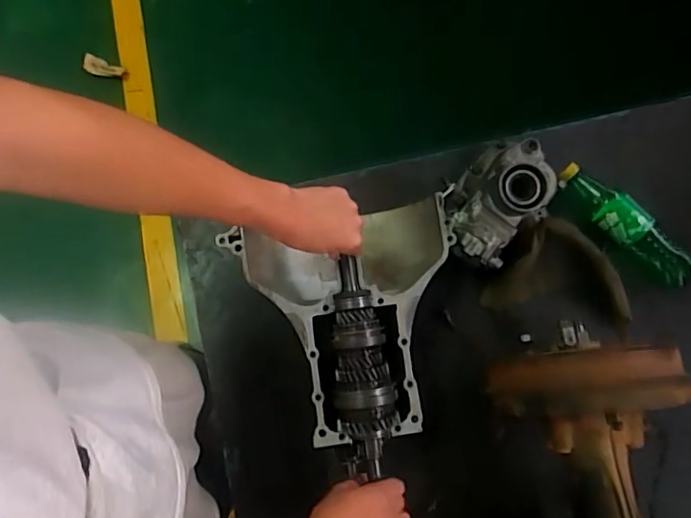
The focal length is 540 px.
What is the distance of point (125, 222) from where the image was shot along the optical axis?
143.0 cm

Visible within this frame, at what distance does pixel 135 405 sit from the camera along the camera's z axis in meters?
0.51

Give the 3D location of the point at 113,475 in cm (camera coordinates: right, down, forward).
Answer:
(-18.0, 16.8, 41.6)

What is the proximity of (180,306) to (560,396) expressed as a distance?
1.14m

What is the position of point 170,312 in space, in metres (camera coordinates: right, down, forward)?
(-0.486, 0.149, 1.491)

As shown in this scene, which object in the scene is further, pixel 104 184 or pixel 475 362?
pixel 475 362

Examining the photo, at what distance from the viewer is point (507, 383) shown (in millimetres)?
618

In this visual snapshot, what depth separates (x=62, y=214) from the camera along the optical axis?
1.37 m

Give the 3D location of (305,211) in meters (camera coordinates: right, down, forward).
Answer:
(-0.044, -0.052, 0.586)

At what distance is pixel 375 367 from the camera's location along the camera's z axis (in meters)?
0.65

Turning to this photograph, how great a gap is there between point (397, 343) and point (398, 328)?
0.02 meters

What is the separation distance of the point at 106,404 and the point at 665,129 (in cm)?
91.1

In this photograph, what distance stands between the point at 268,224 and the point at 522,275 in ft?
1.34

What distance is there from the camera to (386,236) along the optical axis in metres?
0.79

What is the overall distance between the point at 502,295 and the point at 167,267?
95.5cm

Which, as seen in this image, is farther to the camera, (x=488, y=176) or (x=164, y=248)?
(x=164, y=248)

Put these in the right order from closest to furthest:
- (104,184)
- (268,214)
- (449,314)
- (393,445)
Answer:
(104,184)
(268,214)
(393,445)
(449,314)

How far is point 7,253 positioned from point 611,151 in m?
1.40

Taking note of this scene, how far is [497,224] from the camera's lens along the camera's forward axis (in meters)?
0.72

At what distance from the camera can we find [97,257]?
1453mm

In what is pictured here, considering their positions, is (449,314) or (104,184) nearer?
(104,184)

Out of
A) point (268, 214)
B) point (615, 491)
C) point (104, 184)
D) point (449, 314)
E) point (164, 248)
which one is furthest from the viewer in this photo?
point (164, 248)

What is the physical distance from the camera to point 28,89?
1.171 feet
